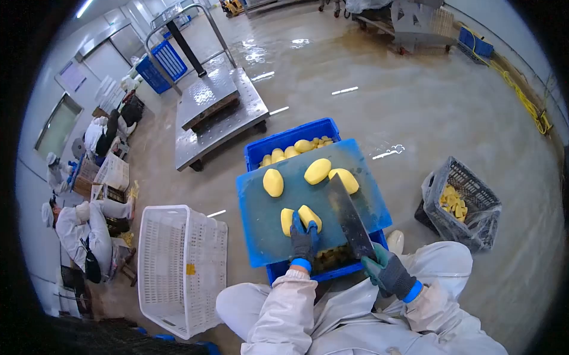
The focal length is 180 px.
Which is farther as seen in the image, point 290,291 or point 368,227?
point 368,227

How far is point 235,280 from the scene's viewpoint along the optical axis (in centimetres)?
89.2

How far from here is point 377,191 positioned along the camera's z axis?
21.63 inches

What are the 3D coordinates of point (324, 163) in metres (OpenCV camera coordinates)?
(0.132, -0.047, 0.592)

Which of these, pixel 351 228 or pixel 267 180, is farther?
pixel 267 180

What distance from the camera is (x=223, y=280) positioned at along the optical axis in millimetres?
855

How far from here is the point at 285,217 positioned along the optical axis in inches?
21.78

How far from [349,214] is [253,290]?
343 millimetres

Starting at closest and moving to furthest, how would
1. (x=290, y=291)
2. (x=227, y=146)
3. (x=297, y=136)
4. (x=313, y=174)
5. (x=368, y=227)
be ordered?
(x=290, y=291)
(x=368, y=227)
(x=313, y=174)
(x=297, y=136)
(x=227, y=146)

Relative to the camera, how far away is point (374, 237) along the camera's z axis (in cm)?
50.2

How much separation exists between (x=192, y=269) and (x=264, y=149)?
623 millimetres

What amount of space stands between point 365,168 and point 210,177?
3.357ft

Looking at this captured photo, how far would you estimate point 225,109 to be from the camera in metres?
1.104

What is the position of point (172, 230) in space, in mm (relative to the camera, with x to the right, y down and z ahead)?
(-734, 328, 996)

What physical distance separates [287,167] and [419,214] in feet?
2.232

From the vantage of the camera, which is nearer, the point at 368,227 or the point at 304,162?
the point at 368,227

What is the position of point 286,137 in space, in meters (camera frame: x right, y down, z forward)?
(0.008, -0.177, 0.792)

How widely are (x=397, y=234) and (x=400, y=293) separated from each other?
1.744 ft

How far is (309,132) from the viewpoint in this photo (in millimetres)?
796

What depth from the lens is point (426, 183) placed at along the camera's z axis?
0.701 meters

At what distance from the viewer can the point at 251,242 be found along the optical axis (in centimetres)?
58.4

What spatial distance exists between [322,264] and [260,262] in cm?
31.5

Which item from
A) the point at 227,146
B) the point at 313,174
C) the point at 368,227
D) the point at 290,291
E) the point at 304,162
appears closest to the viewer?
the point at 290,291
